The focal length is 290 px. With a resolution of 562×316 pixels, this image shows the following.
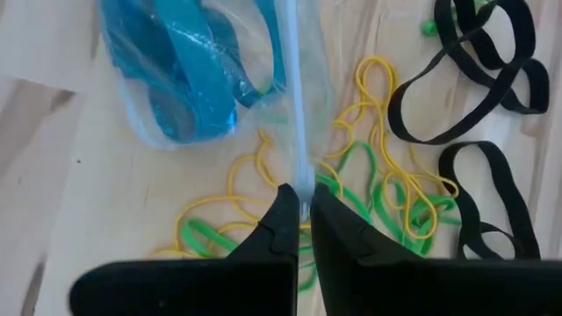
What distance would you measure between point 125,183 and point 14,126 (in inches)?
2.40

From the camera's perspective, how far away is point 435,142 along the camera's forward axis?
8.65 inches

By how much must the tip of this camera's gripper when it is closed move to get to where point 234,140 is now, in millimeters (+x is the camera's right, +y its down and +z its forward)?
(-40, -29, 77)

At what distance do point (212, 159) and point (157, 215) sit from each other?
0.047m

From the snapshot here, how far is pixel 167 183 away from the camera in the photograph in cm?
17.4

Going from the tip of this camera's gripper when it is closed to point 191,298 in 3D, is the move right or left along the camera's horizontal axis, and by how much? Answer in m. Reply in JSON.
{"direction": "left", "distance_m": 0.022}

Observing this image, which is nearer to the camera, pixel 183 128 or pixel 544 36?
pixel 183 128

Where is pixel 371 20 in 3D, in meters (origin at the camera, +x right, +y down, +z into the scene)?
(0.069, -0.103, 0.215)

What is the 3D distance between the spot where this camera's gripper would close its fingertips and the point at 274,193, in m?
0.088

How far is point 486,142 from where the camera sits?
0.242 meters

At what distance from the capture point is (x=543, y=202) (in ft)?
0.936

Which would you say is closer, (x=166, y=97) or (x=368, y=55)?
(x=166, y=97)

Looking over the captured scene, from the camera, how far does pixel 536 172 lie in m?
0.280

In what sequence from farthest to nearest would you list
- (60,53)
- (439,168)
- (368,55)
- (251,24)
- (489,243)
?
(489,243) > (439,168) > (368,55) > (251,24) > (60,53)

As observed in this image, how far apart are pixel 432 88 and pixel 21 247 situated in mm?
298

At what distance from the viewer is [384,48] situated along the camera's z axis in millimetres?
220

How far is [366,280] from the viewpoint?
56 millimetres

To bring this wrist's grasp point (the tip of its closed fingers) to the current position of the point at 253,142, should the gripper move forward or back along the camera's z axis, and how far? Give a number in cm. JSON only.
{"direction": "forward", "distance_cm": 8.1}

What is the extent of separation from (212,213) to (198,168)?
0.030 meters

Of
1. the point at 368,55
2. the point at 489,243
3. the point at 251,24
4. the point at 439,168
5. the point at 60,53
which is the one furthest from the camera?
the point at 489,243

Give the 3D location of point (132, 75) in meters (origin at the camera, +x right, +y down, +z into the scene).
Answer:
(-0.083, -0.046, 0.159)

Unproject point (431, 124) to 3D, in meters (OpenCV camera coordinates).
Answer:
(0.126, -0.027, 0.237)

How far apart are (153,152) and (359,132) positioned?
144 millimetres

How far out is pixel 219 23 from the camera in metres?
0.177

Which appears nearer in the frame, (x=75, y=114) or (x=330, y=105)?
(x=75, y=114)

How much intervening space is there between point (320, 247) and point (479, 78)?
0.246 meters

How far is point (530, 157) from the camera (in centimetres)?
27.7
